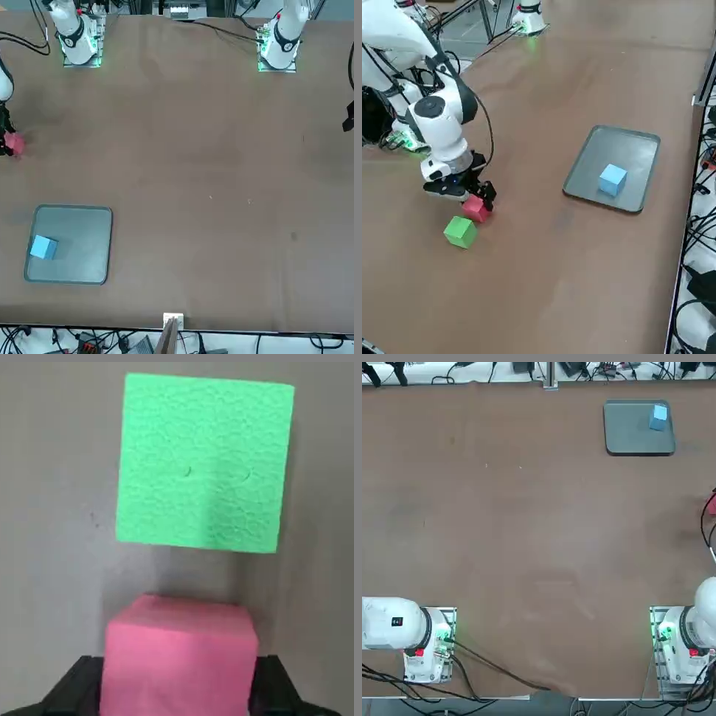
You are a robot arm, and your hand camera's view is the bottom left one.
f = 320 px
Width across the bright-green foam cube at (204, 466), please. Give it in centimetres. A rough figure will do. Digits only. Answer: 6
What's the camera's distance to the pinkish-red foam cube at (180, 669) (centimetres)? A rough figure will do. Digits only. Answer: 12
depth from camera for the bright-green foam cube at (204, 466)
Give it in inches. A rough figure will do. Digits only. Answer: 5
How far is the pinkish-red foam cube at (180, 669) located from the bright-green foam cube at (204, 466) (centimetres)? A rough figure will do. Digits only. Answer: 8
